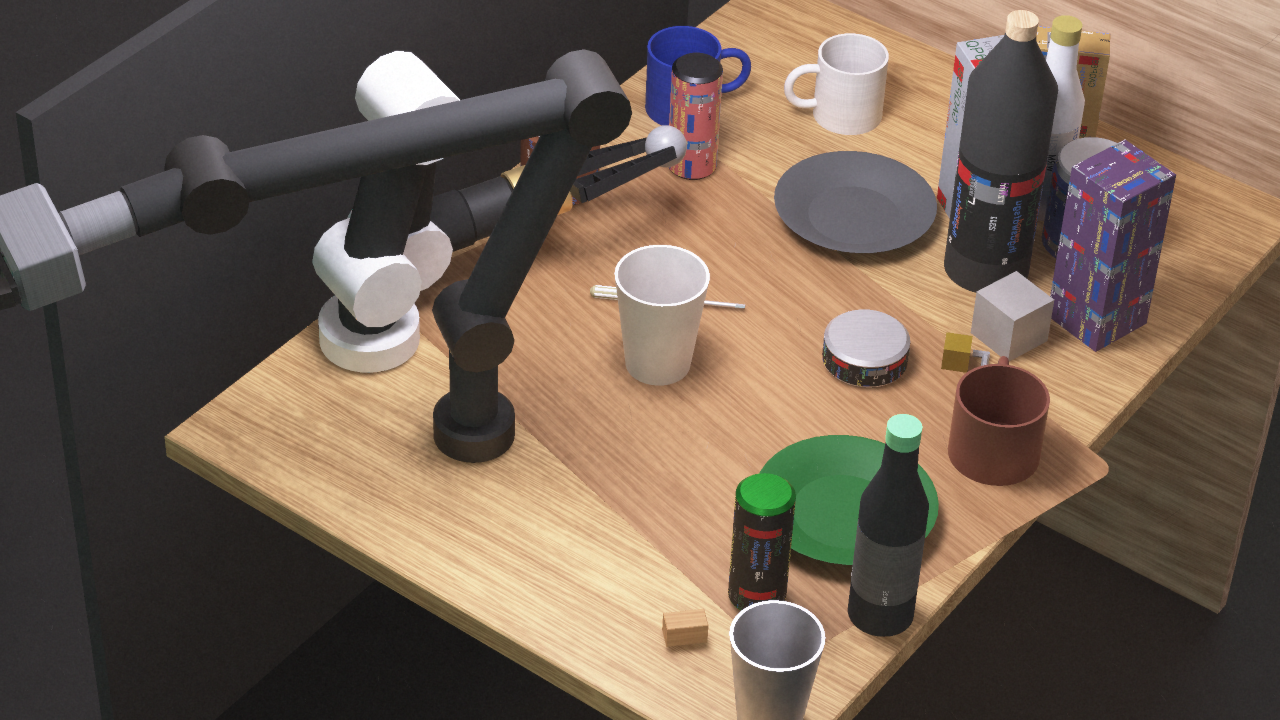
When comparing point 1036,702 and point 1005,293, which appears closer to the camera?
point 1005,293

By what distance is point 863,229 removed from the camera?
117.50 inches

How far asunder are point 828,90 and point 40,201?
983mm

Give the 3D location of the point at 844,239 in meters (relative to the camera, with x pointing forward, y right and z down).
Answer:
(2.971, 0.213, -0.125)

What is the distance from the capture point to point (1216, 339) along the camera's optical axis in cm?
321.3

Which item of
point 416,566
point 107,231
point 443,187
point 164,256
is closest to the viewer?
point 107,231

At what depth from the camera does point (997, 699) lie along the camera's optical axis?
131.25 inches

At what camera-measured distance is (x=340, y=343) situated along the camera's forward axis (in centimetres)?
278.2

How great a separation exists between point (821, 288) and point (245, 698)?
2.878 ft

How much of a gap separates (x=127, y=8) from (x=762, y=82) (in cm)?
146.7

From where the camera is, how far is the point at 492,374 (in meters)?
2.665

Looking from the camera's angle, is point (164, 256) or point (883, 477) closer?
point (883, 477)

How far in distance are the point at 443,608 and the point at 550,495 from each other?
16.5 cm

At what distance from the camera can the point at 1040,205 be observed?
9.836 feet

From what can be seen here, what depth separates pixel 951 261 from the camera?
292.3 centimetres

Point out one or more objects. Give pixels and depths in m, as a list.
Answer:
- ball (665, 141): 2.891 m
- cube (1012, 316): 2.811 m

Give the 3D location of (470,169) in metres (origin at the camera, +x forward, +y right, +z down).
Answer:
(3.216, -0.191, -0.214)

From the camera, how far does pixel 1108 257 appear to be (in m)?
2.780
